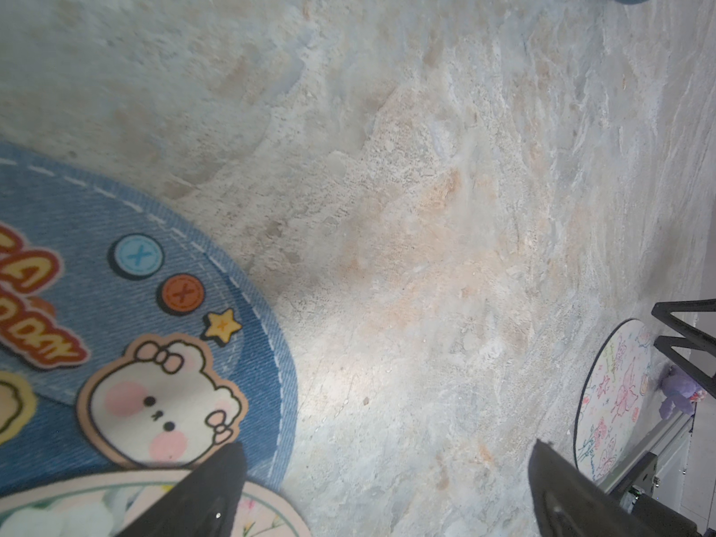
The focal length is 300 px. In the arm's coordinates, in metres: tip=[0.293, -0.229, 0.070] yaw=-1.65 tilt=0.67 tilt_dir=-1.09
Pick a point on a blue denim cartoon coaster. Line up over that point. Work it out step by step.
Blue denim cartoon coaster: at (109, 325)
Where the gripper would land: (324, 375)
Gap right in the picture ~ -0.072 m
Gap up in the picture ~ 0.035 m
Picture right, in the arm's axes = (cos(yaw), sin(yaw)) = (cos(-1.65), sin(-1.65)) = (-0.079, -0.997)
Picture up, in the arm's axes = (-sin(yaw), cos(yaw)) = (0.997, -0.079)
Move = gap right * picture right + gap up * picture up = -0.072 * (-0.079, -0.997) + 0.035 * (0.997, -0.079) = (0.041, 0.069) m
New position = tip + move = (0.293, -0.229) + (0.041, 0.069) = (0.334, -0.160) m
Length of the move = sqrt(0.041**2 + 0.069**2) = 0.080 m
Lined up before the move (within 0.02 m)? 0.080 >= 0.02, so no
